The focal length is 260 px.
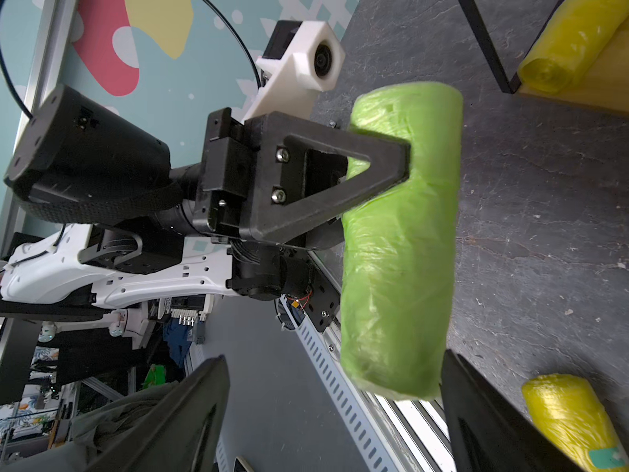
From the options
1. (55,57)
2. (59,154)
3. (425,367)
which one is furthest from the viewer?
(55,57)

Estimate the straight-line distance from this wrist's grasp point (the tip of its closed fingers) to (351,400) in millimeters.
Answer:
343

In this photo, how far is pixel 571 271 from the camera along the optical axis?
9.28 inches

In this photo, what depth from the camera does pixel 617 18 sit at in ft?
0.686

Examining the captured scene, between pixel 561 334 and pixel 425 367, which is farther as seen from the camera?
pixel 561 334

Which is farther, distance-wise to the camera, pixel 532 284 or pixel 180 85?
pixel 180 85

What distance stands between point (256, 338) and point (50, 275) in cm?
36.8

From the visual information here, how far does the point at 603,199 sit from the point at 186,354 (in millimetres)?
1004

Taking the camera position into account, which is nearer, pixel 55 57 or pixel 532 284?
pixel 532 284

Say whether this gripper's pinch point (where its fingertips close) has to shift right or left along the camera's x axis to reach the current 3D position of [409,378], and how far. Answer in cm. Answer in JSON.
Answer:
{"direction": "right", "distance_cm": 3.1}

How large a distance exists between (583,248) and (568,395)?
0.123 m

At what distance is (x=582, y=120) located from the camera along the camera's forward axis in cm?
24.6

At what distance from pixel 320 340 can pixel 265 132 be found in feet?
1.250

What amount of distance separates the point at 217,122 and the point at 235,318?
0.613m

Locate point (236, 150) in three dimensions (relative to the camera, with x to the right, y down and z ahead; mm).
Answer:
(-41, -43, 143)

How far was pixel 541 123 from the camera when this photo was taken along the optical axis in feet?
0.892

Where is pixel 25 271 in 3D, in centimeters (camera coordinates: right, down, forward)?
(-33.5, 3.8, 33.0)

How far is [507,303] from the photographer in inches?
10.59

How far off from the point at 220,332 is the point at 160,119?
1.622ft

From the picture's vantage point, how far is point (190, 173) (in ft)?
0.612

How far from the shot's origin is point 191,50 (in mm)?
503

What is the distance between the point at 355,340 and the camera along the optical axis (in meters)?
0.115

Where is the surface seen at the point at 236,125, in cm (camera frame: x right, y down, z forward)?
(-4.4, -6.0, 15.4)

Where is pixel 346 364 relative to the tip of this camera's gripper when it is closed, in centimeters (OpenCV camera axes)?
(0.8, 0.5, 2.1)

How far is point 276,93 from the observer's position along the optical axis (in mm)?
175

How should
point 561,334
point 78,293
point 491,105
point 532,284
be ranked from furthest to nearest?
point 78,293 > point 491,105 > point 532,284 > point 561,334

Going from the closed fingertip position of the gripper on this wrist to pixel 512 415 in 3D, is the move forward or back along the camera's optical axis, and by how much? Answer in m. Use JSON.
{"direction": "back", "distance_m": 0.035}
